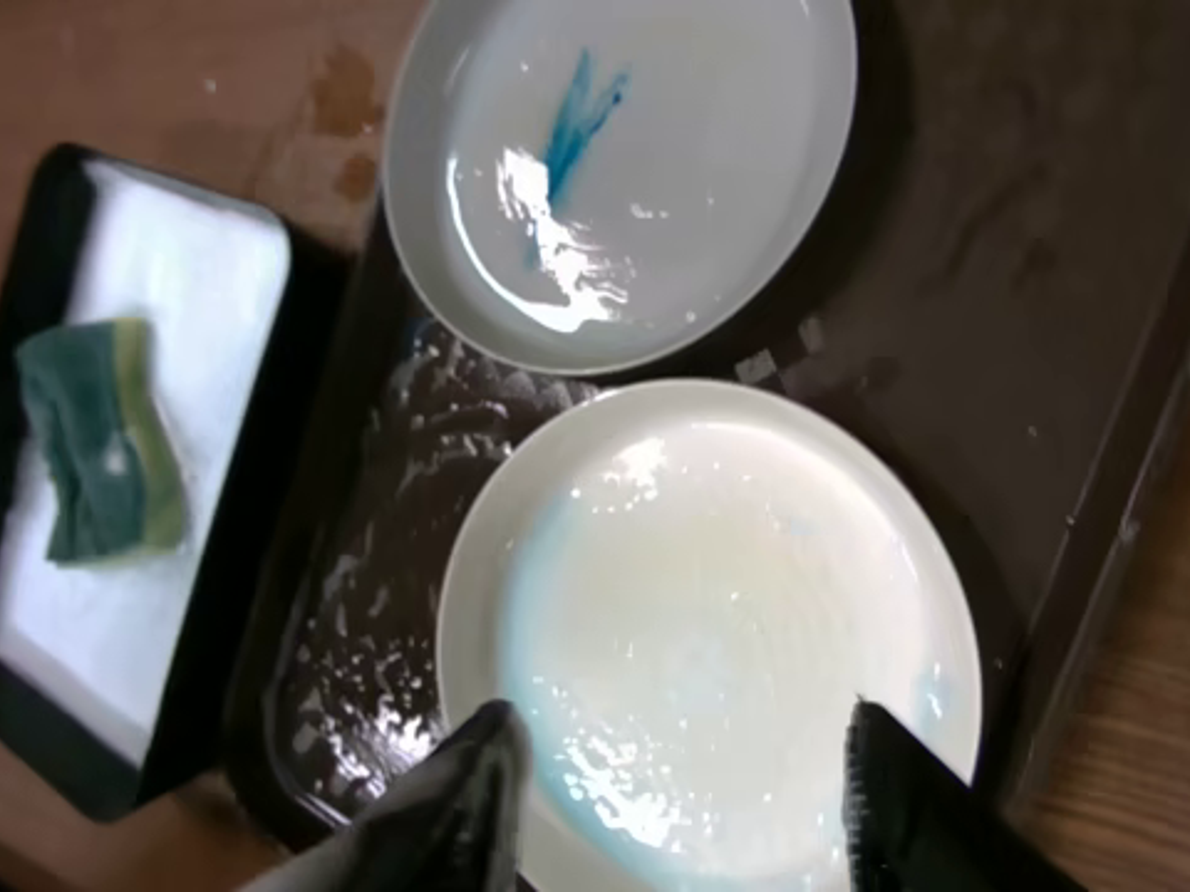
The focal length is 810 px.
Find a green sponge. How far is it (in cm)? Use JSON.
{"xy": [100, 434], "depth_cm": 36.3}
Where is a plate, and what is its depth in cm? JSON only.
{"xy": [705, 585], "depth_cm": 27.5}
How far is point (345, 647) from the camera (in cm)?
33.6
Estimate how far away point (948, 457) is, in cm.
24.9
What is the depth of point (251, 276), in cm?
35.5
